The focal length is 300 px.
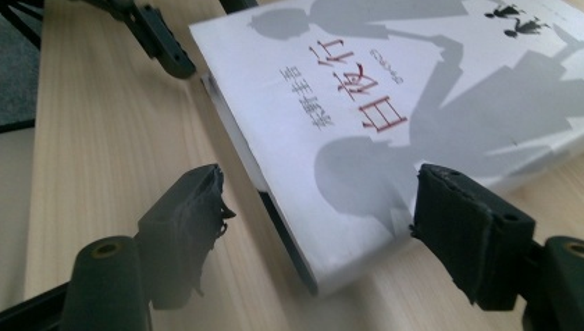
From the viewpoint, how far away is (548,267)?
0.06 m

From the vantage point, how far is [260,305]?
0.430 ft

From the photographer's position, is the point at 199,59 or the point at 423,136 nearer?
the point at 423,136

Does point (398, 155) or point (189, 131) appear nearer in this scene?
point (398, 155)

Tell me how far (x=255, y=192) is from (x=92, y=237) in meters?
0.08

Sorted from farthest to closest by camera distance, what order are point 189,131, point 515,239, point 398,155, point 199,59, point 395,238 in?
point 199,59 > point 189,131 > point 398,155 > point 395,238 > point 515,239

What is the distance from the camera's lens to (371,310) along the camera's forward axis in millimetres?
130

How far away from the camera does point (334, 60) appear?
155 mm

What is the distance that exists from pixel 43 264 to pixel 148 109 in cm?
9.9

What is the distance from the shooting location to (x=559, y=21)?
0.572 feet

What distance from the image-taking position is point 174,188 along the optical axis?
79mm

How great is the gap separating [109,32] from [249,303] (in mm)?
223

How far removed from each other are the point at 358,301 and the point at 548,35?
0.18 metres

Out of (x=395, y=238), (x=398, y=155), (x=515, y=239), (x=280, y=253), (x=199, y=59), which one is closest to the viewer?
(x=515, y=239)

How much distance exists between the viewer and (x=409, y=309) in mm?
131

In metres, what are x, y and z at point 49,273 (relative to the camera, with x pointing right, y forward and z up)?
(-0.111, 0.137, -0.049)

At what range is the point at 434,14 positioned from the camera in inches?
6.99

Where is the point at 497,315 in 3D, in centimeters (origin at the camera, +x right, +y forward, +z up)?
(8.9, 13.0, -6.5)

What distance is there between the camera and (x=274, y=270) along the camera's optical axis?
139 mm

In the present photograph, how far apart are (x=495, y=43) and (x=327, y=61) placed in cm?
9.7

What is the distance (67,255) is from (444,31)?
0.748 feet

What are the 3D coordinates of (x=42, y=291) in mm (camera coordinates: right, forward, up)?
(-109, 131, -55)

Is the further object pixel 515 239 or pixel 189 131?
pixel 189 131
